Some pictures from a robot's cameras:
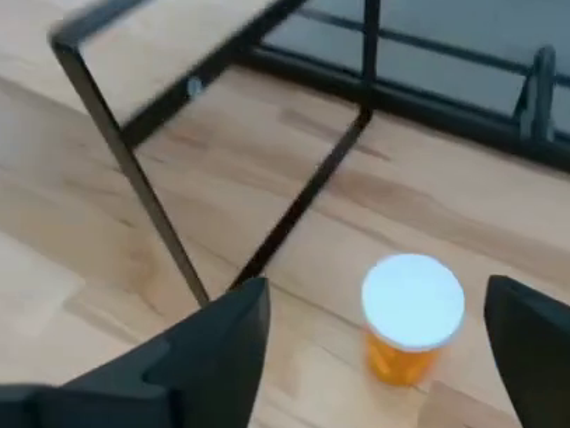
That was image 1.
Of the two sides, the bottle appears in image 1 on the right.
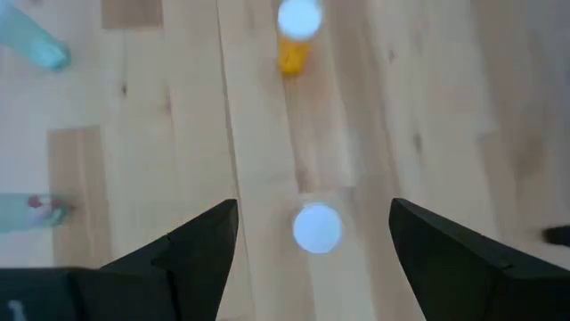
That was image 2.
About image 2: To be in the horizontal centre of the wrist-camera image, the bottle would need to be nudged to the right.
